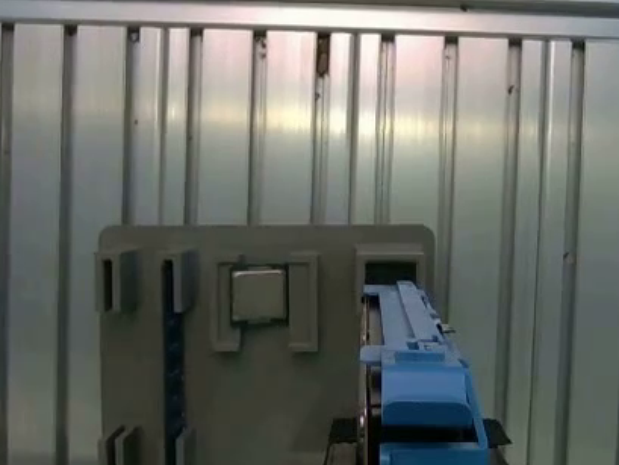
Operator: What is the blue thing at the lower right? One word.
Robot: Gripper
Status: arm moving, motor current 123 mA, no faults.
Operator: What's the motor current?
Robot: 123 mA
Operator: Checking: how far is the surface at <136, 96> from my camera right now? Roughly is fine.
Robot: 15 inches
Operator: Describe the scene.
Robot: A grey board with raised slots and brackets stands in front of a ribbed, metallic-looking wall. A small silvery square piece sits between two of the brackets, and a dark blue strip runs down the left side. A light blue gripper part reaches in from the lower right.
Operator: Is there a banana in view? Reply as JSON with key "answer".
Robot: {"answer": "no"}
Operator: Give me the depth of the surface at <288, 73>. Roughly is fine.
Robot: 15 inches
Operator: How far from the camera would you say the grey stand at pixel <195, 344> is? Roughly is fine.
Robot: 15 inches
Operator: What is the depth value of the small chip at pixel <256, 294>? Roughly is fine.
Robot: 14 inches
